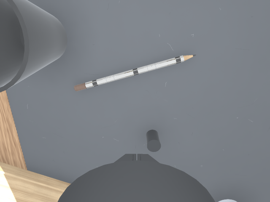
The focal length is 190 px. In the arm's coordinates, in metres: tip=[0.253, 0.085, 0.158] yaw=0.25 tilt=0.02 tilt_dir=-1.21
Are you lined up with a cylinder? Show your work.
Cylinder: at (153, 141)
Going straight down, the gripper lands at: (136, 111)
Gap right in the picture ~ 0.020 m
Gap up in the picture ~ -0.027 m
Picture right, in the arm's axes = (cos(yaw), sin(yaw)) = (cos(0.25), sin(0.25)) = (0.969, 0.247)
Picture up, in the arm's axes = (-sin(yaw), cos(yaw)) = (-0.247, 0.969)
Move = gap right * picture right + gap up * picture up = 0.020 * (0.969, 0.247) + (-0.027) * (-0.247, 0.969) = (0.026, -0.021) m
Target = tip + move = (0.253, 0.085) + (0.026, -0.021) = (0.279, 0.064) m
Distance to move = sqrt(0.026**2 + (-0.021)**2) = 0.033 m
Lined up (within 0.02 m)? 0.033 >= 0.02, so no
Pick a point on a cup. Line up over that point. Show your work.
Cup: at (37, 40)
Going straight down, the gripper lands at: (136, 111)
Gap right in the picture ~ -0.070 m
Gap up in the picture ~ 0.087 m
Picture right, in the arm's axes = (cos(yaw), sin(yaw)) = (cos(0.25), sin(0.25)) = (0.969, 0.247)
Picture up, in the arm's axes = (-sin(yaw), cos(yaw)) = (-0.247, 0.969)
Move = gap right * picture right + gap up * picture up = -0.070 * (0.969, 0.247) + 0.087 * (-0.247, 0.969) = (-0.089, 0.067) m
Target = tip + move = (0.253, 0.085) + (-0.089, 0.067) = (0.164, 0.152) m
Distance to move = sqrt((-0.089)**2 + 0.067**2) = 0.111 m
Lined up before the move (within 0.02 m)? 0.111 >= 0.02, so no
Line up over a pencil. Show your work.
Pencil: at (132, 72)
Going straight down, the gripper lands at: (136, 111)
Gap right in the picture ~ -0.005 m
Gap up in the picture ~ 0.052 m
Picture right, in the arm's axes = (cos(yaw), sin(yaw)) = (cos(0.25), sin(0.25)) = (0.969, 0.247)
Picture up, in the arm's axes = (-sin(yaw), cos(yaw)) = (-0.247, 0.969)
Move = gap right * picture right + gap up * picture up = -0.005 * (0.969, 0.247) + 0.052 * (-0.247, 0.969) = (-0.018, 0.049) m
Target = tip + move = (0.253, 0.085) + (-0.018, 0.049) = (0.235, 0.134) m
Distance to move = sqrt((-0.018)**2 + 0.049**2) = 0.052 m
Lined up before the move (within 0.02 m)? 0.052 >= 0.02, so no
